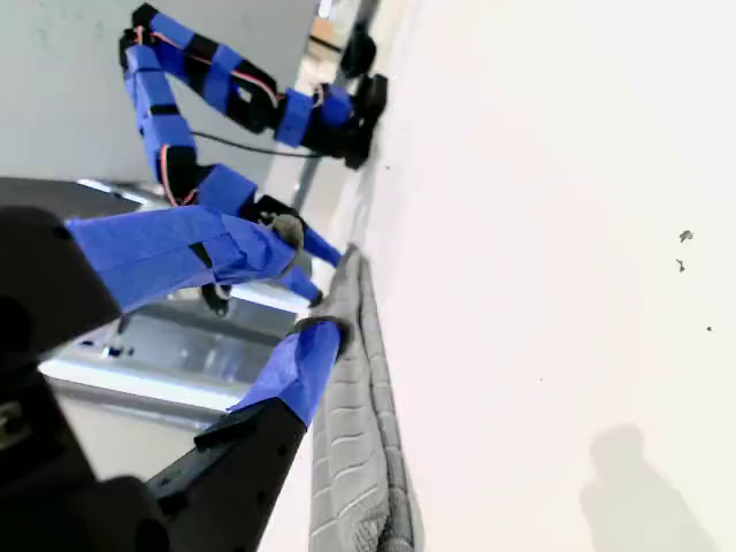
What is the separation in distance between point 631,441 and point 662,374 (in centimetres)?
2.0

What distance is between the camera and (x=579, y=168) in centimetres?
20.1

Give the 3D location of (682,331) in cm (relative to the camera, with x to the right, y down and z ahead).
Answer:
(8.1, 1.5, 13.6)

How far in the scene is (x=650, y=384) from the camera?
0.141m

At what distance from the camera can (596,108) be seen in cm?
20.1

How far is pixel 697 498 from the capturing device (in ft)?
0.390

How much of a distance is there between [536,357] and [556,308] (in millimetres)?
19

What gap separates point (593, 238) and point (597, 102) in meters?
0.059

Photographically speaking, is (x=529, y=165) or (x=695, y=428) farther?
(x=529, y=165)

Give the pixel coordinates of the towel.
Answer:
(355, 450)

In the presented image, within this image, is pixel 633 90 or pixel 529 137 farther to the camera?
pixel 529 137

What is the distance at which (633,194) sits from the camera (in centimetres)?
16.7

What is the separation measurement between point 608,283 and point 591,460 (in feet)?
0.180

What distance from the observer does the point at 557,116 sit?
0.230 meters

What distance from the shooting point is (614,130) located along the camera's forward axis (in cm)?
18.6

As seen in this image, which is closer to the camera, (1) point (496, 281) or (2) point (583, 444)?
(2) point (583, 444)

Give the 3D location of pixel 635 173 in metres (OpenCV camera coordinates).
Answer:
(0.085, -0.033, 0.169)

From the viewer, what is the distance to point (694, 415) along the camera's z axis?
4.97 inches
